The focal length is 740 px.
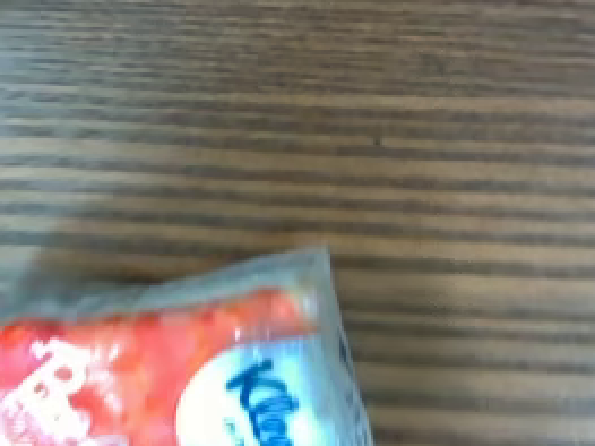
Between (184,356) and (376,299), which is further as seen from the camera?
(376,299)

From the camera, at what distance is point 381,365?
144mm

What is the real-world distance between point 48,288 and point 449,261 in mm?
79

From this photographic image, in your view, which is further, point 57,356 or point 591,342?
point 591,342

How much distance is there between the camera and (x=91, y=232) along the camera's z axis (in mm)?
142

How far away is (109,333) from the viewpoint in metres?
0.110

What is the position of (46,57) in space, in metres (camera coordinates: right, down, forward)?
(-0.048, -0.031, 0.134)

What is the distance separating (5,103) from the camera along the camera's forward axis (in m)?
0.137

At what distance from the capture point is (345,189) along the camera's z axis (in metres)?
0.136

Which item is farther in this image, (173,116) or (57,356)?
(173,116)

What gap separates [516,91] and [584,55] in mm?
12

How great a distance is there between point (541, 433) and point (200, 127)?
0.085 m

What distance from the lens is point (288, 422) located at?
11.2cm

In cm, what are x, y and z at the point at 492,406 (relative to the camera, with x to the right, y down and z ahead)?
(3.5, 3.4, 14.4)

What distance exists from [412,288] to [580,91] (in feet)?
0.142

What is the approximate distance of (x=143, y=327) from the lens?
11.0 centimetres

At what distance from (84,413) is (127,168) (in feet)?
0.158

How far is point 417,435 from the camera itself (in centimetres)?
14.7

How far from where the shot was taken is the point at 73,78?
0.442 feet

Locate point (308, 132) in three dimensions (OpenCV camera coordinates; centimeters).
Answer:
(0.1, -1.6, 13.4)

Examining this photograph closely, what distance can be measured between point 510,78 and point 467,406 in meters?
0.061
